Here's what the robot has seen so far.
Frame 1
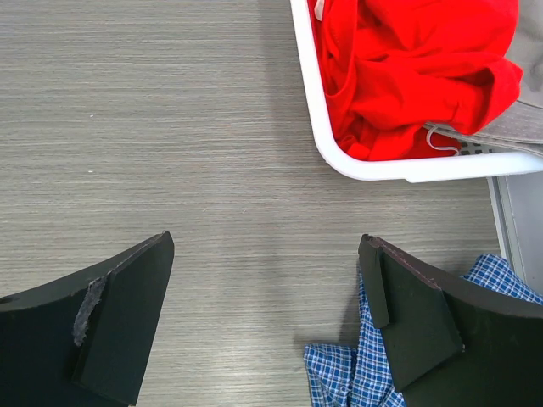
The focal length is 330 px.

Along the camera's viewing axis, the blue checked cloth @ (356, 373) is 10.2in out.
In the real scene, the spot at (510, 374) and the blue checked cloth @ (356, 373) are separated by 8.8in, point to point.
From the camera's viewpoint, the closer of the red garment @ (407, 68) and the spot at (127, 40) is the red garment @ (407, 68).
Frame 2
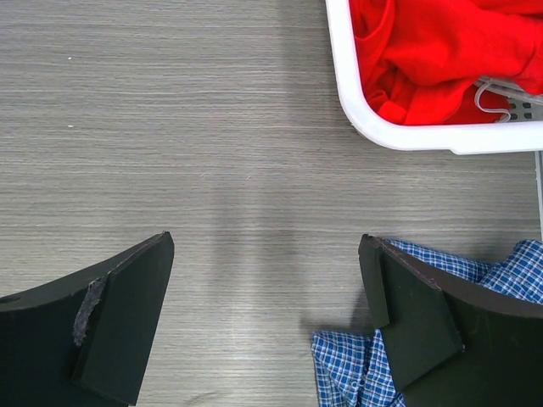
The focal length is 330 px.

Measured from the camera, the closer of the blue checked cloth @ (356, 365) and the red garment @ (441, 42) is the red garment.
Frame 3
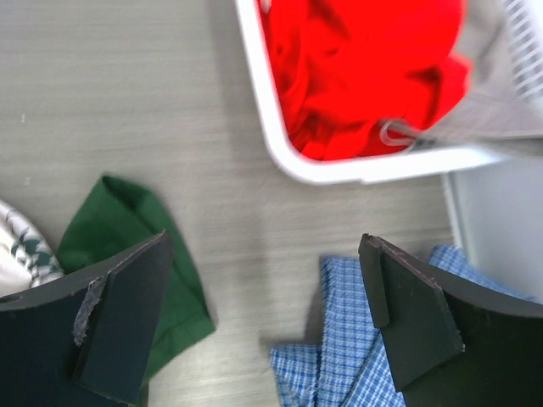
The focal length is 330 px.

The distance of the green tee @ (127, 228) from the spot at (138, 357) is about 7.5in.
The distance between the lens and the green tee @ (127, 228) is 11.3in.
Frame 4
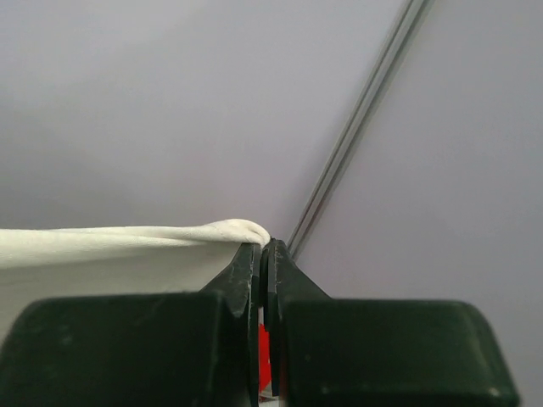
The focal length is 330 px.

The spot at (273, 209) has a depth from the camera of 30.4in.
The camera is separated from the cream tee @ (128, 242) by 5.8in.
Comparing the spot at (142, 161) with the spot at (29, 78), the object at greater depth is the spot at (142, 161).
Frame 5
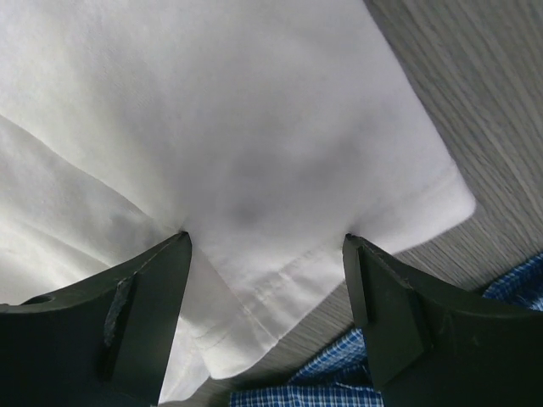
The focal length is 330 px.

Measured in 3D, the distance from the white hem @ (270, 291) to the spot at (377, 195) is 2.9in.
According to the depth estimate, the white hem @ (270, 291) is 6.8in from the camera.
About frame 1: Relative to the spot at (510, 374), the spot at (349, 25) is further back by 7.9in.
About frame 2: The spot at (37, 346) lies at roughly 2.6in from the camera.
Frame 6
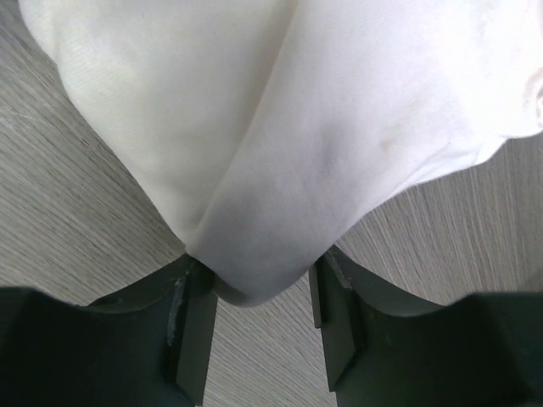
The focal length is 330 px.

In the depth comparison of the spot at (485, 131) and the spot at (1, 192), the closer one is the spot at (1, 192).
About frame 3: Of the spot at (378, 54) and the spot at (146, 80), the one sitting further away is the spot at (146, 80).
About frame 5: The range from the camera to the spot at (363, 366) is 8.9in.
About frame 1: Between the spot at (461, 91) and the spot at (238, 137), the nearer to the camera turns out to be the spot at (461, 91).
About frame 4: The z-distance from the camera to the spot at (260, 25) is 20.5in.
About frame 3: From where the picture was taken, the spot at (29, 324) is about 2.5in away.
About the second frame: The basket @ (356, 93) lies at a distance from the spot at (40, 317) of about 6.9in.
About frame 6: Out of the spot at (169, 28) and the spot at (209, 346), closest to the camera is the spot at (169, 28).
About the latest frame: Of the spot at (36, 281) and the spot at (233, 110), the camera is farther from the spot at (36, 281).
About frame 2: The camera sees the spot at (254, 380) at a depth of 10.4in.
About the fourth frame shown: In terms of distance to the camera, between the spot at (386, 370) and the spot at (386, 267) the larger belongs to the spot at (386, 267).
